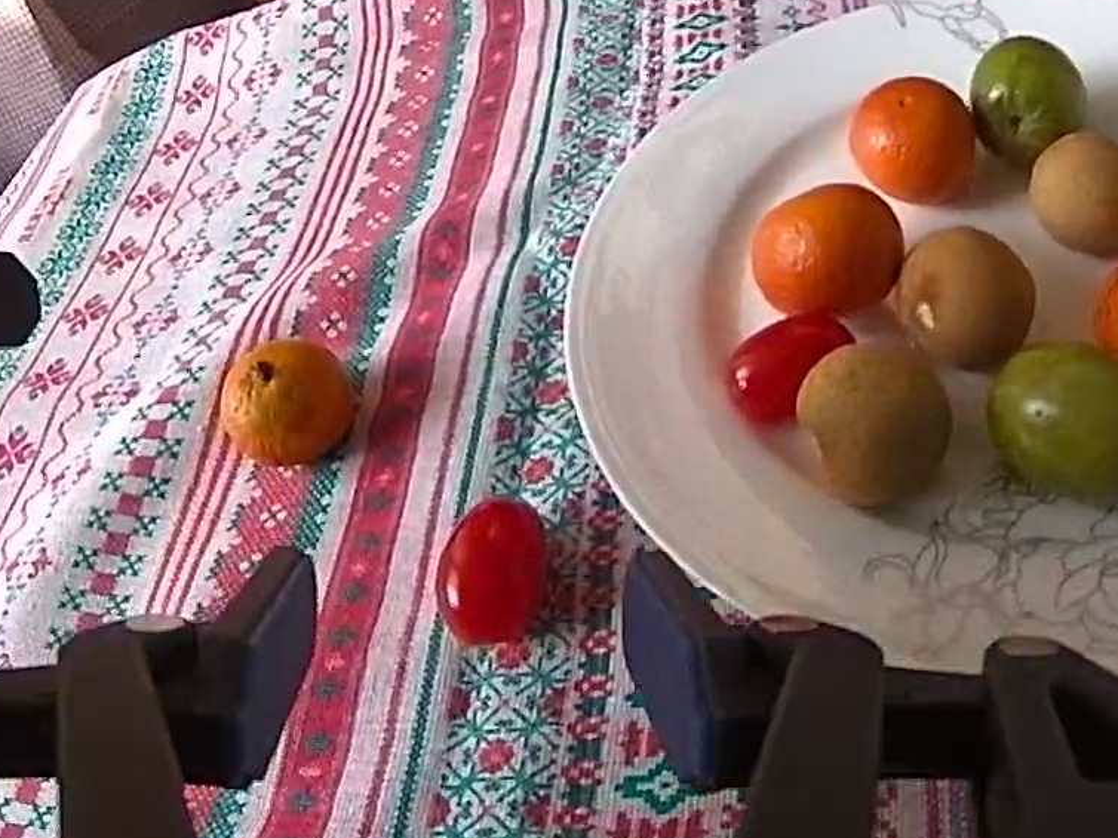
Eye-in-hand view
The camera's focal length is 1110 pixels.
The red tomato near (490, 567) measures 0.9 in across.
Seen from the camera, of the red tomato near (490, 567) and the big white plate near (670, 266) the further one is the big white plate.
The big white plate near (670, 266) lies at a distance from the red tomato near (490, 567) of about 3.4 in.
